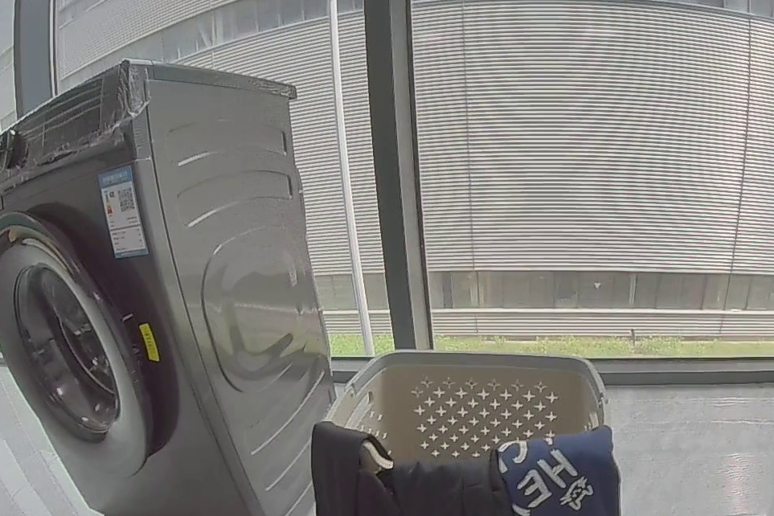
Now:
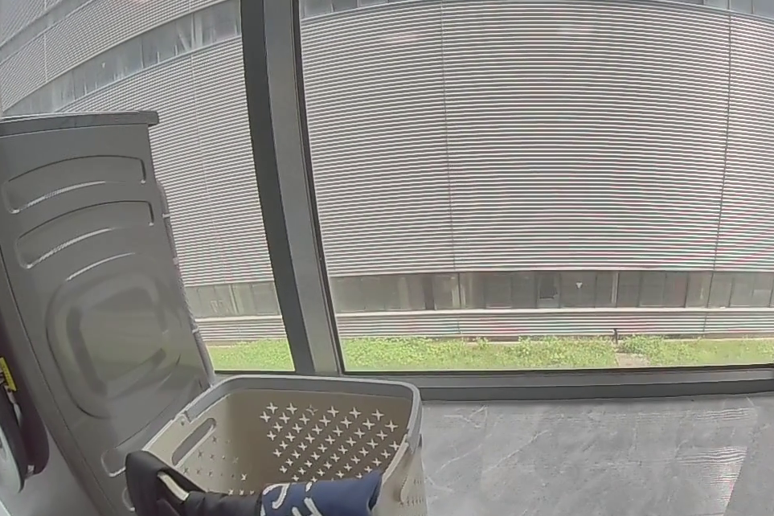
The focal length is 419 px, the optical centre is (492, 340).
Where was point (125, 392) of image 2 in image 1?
[256, 373]
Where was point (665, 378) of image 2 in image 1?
[736, 367]
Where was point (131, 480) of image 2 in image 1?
[318, 451]
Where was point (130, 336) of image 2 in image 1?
[271, 309]
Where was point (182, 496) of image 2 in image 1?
[385, 464]
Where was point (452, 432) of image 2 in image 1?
hidden
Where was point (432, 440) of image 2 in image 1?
hidden
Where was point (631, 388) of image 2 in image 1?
[707, 375]
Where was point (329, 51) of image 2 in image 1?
[441, 44]
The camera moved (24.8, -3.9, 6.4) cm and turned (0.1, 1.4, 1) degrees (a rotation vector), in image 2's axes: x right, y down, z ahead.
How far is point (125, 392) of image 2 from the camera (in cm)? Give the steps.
Same point in image 1: (256, 373)
Lens distortion: too large to triangulate
Depth by eye ~ 59.6 cm
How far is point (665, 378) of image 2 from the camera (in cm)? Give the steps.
Same point in image 1: (736, 367)
Lens distortion: too large to triangulate
Depth by eye ~ 120.9 cm
